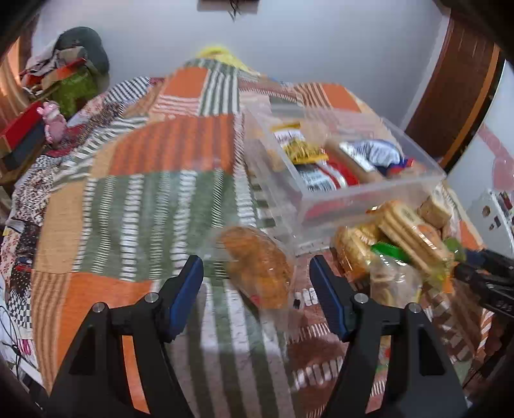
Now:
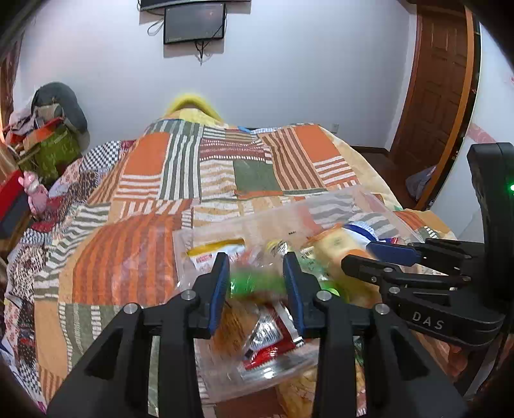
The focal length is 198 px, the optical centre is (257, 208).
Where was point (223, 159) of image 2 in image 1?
[260, 93]
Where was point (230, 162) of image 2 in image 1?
[266, 96]
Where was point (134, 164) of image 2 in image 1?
[172, 88]
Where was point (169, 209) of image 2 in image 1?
[214, 116]
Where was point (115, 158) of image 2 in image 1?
[142, 92]
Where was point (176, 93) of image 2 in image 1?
[207, 43]
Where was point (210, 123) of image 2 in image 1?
[244, 69]
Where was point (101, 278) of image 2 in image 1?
[152, 150]
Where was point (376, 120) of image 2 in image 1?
[394, 103]
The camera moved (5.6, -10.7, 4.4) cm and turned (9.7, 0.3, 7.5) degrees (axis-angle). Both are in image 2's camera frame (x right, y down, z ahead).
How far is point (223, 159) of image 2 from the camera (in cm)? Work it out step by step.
Match in image 1: (260, 93)
Lens distortion: too large to triangulate
Depth ≈ 48.1 cm
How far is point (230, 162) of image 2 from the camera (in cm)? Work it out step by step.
Match in image 1: (266, 96)
Lens distortion: too large to triangulate
Depth ≈ 48.1 cm
